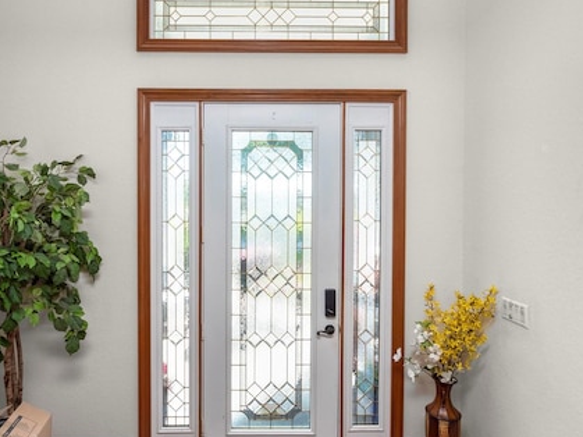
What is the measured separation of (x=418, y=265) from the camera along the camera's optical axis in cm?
276

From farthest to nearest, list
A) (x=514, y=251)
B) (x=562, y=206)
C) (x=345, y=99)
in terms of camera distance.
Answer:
(x=345, y=99)
(x=514, y=251)
(x=562, y=206)

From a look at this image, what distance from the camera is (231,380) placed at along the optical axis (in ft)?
8.89

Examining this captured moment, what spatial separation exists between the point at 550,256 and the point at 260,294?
1.51 meters

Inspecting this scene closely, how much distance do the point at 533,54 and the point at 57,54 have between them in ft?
8.28

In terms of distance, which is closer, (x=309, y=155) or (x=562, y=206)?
(x=562, y=206)

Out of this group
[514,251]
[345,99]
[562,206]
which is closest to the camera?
[562,206]

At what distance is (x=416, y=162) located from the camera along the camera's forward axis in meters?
2.75

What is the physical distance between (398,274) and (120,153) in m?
1.81

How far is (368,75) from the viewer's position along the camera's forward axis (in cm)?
271

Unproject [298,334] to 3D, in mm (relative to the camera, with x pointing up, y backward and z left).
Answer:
(-704, -2735, -37)

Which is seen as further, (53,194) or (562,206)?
(53,194)

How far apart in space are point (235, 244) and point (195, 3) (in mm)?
1472

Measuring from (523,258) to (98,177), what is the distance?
2.31 m

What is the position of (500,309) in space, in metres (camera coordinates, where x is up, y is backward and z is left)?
(-0.46, -2.34, -1.05)

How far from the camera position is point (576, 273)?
1.79 m

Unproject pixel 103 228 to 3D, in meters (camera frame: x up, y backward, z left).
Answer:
(-0.06, -2.62, 1.12)

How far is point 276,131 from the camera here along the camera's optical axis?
2.69 meters

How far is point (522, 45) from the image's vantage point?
2179mm

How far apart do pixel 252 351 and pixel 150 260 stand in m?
0.82

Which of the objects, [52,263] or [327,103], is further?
[327,103]

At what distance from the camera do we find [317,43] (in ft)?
8.75

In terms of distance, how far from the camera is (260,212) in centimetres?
270
